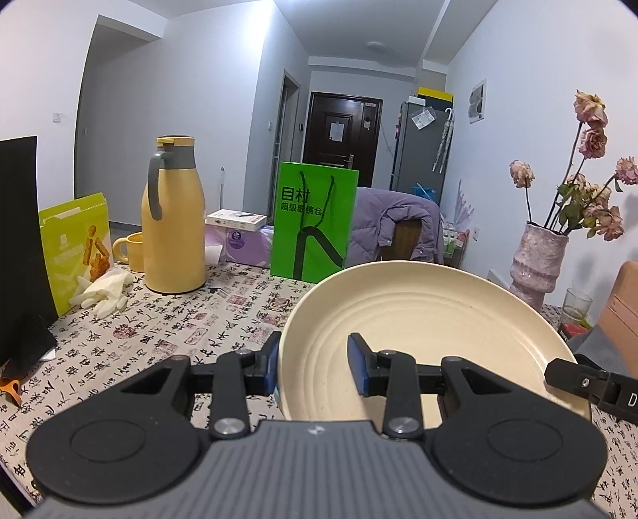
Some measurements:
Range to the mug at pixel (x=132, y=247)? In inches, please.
Approx. 24.4 in.
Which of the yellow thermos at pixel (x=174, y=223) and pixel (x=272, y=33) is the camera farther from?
Pixel (x=272, y=33).
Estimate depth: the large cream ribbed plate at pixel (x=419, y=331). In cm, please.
Approx. 19.4 cm.
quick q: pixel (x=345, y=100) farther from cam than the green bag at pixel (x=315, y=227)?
Yes.
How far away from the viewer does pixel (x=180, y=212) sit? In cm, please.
Approx. 52.4 cm.
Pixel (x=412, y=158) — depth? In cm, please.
Approx. 295.7 cm.
